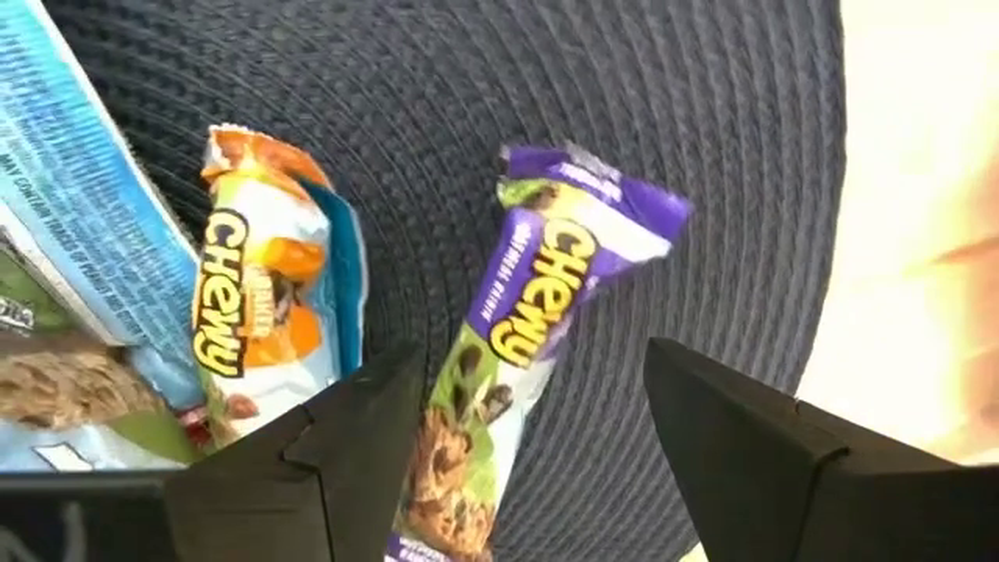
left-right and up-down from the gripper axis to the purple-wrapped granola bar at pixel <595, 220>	right: 0.9 centimeters and up: 3.0 centimeters
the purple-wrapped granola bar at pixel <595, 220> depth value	10.3 centimeters
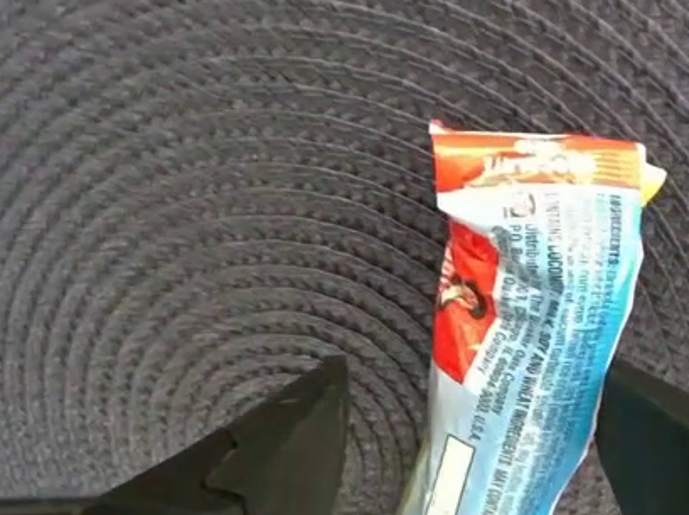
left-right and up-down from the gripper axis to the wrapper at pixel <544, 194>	right: 0.9 centimeters and up: 3.9 centimeters
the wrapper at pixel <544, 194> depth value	9.0 centimeters
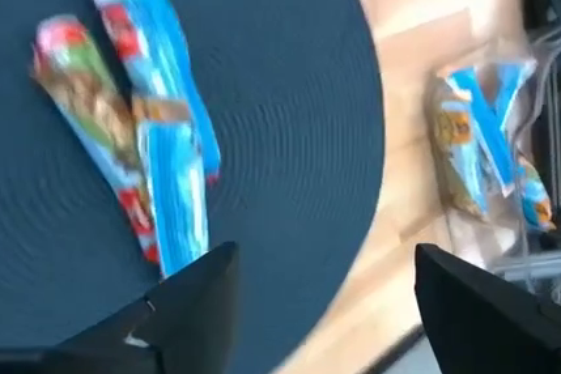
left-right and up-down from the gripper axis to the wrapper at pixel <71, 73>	left: 11.5 centimeters and up: 3.8 centimeters
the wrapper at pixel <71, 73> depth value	20.2 centimeters
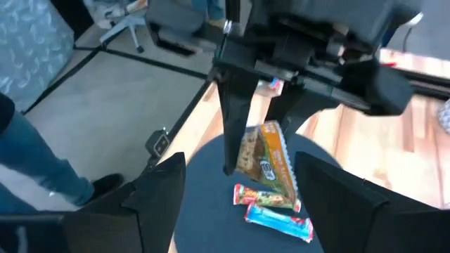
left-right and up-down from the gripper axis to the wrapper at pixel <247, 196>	right: 3.7 centimeters and down: 24.3 centimeters
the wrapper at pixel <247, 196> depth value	46.4 centimeters
